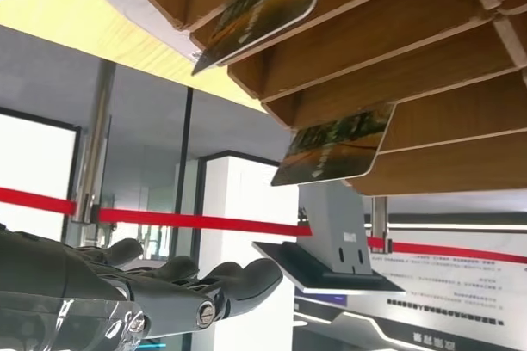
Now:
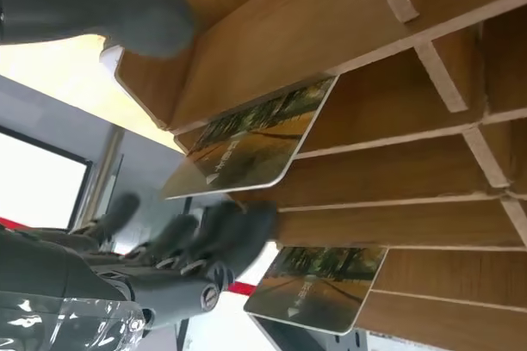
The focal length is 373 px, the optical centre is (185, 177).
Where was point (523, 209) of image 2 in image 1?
[513, 26]
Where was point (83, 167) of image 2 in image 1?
[73, 133]
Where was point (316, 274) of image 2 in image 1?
[333, 141]
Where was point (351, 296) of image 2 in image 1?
[367, 147]
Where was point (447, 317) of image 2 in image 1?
[449, 165]
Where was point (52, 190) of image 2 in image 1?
[45, 161]
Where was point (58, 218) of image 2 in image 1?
[57, 187]
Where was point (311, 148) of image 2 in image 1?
[323, 10]
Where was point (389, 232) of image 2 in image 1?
[395, 88]
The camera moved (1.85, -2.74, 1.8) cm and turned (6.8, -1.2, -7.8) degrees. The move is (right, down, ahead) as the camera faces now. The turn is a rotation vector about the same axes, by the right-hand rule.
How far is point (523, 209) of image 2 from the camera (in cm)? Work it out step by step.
In image 1: (513, 26)
Lens distortion: small
Corrected for the turn = (513, 26) rotated by (-6.8, 1.2, 7.8) degrees = (530, 118)
Parallax in y = 118 − 209 = -91 px
Pixels from centre = 118 − 177 = -59 px
Depth = (focal length × move down − pixels from centre × move ahead) ÷ parallax = (373 × (-2.74) − (-59) × 1.8) ÷ (-91) = (-1022.02 − (-106.2)) ÷ (-91) = -915.82 ÷ (-91) = 10.1 cm
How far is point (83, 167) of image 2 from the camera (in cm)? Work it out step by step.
In image 1: (73, 133)
Lens distortion: small
Corrected for the turn = (73, 133) rotated by (-6.8, 1.2, 7.8) degrees = (86, 163)
Parallax in y = 163 − 167 = -4 px, too small to triangulate
Depth by eye ≈ 311.8 cm
